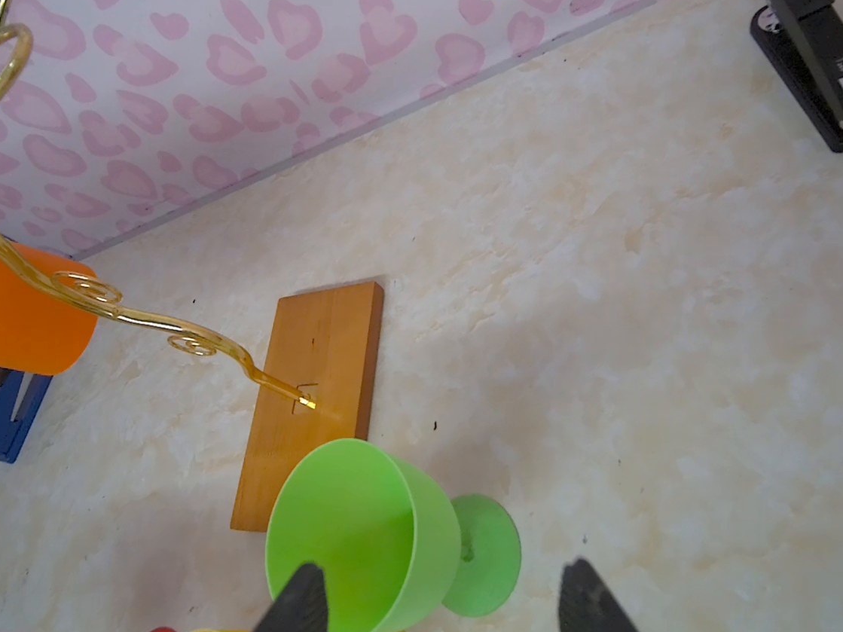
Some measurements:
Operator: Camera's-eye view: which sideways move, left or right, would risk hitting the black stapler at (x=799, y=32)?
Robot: right
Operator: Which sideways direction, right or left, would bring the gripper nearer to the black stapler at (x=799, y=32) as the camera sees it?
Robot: right
